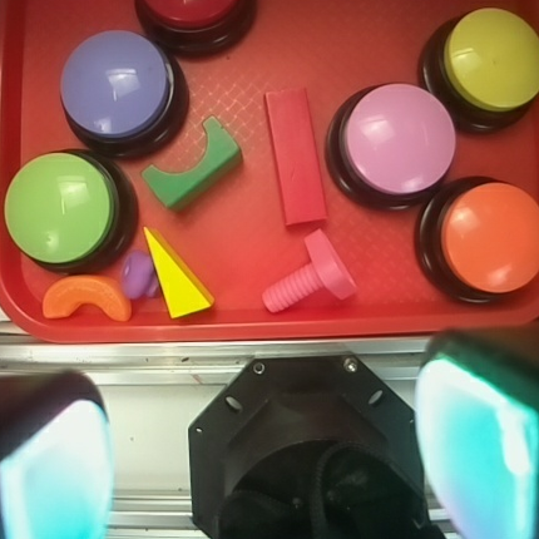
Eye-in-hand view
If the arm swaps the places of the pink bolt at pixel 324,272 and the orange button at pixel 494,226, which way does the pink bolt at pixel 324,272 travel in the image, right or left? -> Right.
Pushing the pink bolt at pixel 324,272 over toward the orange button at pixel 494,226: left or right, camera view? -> Right.
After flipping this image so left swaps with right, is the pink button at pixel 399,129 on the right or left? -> Left.
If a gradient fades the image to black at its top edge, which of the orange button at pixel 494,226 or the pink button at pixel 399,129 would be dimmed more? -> The pink button.
